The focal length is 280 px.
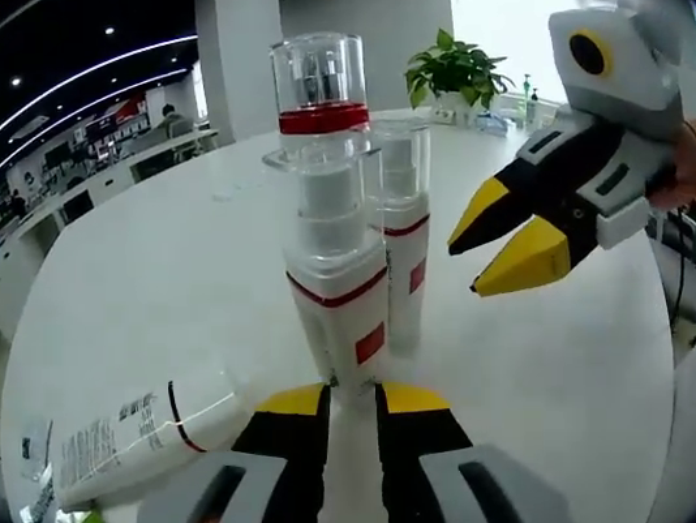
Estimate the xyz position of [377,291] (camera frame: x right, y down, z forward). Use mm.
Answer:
(10, 10, 92)

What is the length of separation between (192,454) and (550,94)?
2414 mm

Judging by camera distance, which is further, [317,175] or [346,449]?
[346,449]

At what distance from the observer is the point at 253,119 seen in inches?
86.83

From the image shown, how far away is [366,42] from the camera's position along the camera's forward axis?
2025 millimetres

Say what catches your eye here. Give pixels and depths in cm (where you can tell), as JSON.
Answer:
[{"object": "white tube", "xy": [133, 437]}, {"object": "red ring", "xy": [323, 120]}, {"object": "white table", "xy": [166, 268], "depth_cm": 25.5}, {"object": "white pump bottle", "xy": [338, 281], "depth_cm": 7.9}, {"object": "similar bottle", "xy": [402, 234], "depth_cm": 11.1}, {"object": "potted plant", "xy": [451, 74], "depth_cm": 75.0}]

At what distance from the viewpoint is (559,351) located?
0.133 metres

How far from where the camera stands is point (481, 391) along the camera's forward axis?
12.6cm

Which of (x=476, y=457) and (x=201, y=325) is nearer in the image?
(x=476, y=457)

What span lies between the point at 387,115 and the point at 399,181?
1.147m

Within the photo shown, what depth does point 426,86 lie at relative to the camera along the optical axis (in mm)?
859

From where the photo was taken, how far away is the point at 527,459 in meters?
0.087

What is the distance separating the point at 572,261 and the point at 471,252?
139 mm

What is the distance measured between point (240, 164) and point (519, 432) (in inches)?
26.26

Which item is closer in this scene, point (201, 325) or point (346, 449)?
point (346, 449)

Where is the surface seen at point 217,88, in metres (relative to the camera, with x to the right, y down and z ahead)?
(-1.221, -1.610, 1.979)

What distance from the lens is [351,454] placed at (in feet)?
0.356

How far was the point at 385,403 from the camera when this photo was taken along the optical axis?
3.46 inches
